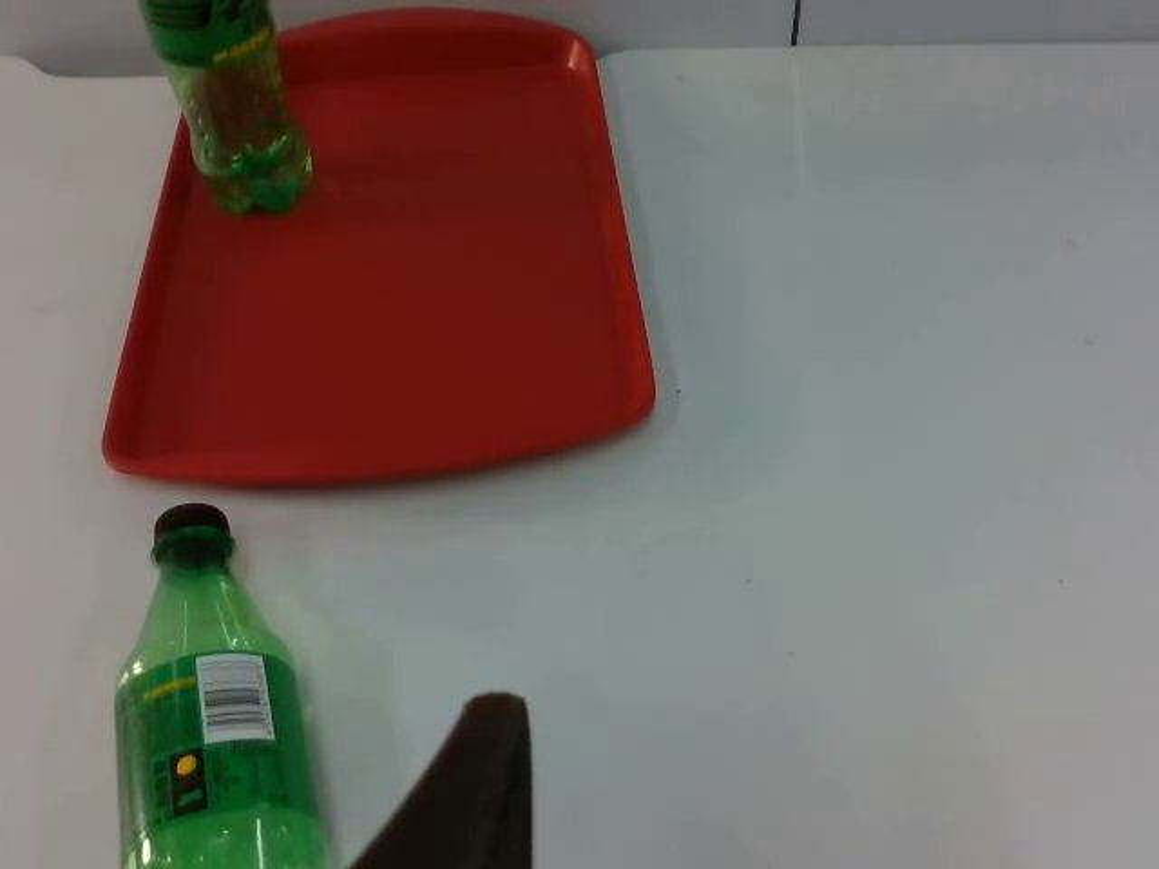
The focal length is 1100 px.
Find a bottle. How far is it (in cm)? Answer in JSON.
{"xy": [214, 788], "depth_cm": 35.9}
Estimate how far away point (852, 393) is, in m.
0.527
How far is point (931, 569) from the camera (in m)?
0.460
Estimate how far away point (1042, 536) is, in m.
0.468
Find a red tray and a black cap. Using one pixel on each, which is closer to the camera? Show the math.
Red tray: at (437, 317), depth: about 57.3 cm
Black cap: at (178, 516), depth: about 44.5 cm
Comparison: 44.5 < 57.3
Answer: black cap
